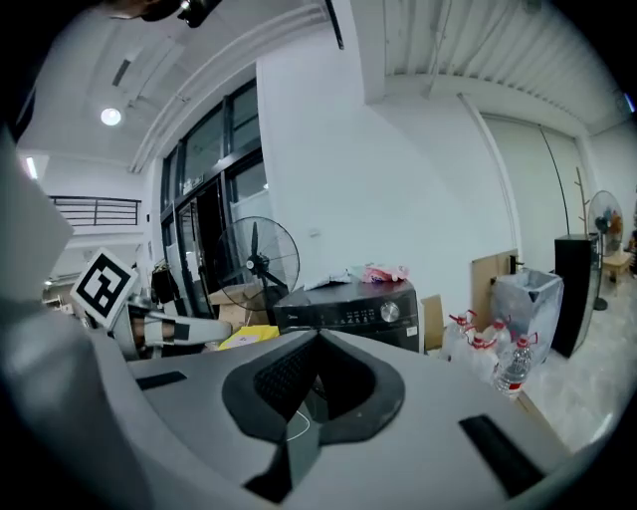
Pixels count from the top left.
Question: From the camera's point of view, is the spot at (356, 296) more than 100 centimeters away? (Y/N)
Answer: N

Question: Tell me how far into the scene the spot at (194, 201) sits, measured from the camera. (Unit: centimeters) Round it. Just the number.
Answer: 210

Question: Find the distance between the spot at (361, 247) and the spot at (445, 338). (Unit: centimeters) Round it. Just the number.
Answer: 97

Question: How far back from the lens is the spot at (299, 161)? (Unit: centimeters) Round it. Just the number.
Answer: 128

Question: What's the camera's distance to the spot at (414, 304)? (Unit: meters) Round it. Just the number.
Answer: 0.45

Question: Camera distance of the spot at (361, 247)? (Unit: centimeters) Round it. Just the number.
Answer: 121

